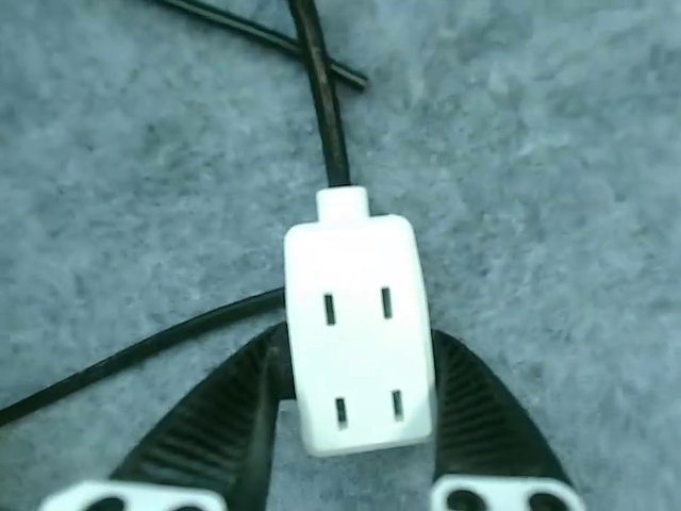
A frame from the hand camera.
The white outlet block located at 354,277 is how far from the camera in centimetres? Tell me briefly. Measured from the camera, the white outlet block located at 354,277 is 11.1 cm away.
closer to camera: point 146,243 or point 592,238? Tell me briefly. Of point 146,243 and point 592,238, the one in front from the camera's view is point 592,238.
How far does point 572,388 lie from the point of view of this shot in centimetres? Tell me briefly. Relative to the camera, point 572,388 sits at a depth of 14.5 cm.
